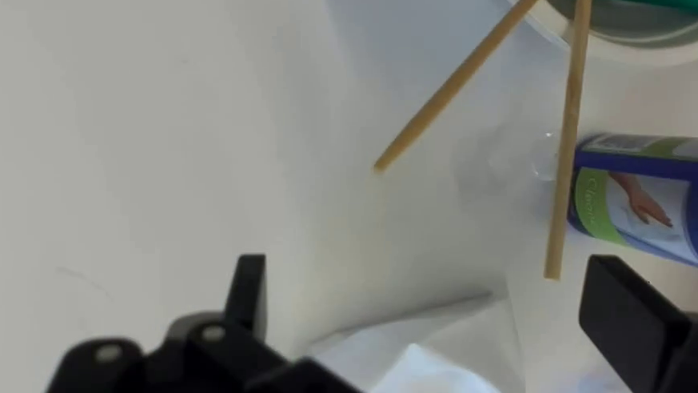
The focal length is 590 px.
i need the depth for the point at (213, 170)
No need to be exact.
Depth: 25 centimeters.
Along the viewing direction, how far away is the point at (369, 134)? No need to be exact.
Its depth is about 27 centimeters.
Which lies at a shorter distance from the camera: the point at (67, 131) or the point at (324, 344)?
The point at (67, 131), by the look of it.
Quick one: depth of the point at (232, 113)? No need to be exact.
It's roughly 25 centimeters from the lens.
Let me check the distance from the point at (369, 134) to the point at (67, 131). No need to be exact.
Roughly 13 centimeters in a straight line.
Given 20 centimeters, is the point at (82, 306) nearer the camera than that? Reply YES or NO.
NO
Give an estimate of the distance between the point at (232, 113) and the point at (324, 344). No need to be exact.
Around 11 centimeters, point to point.
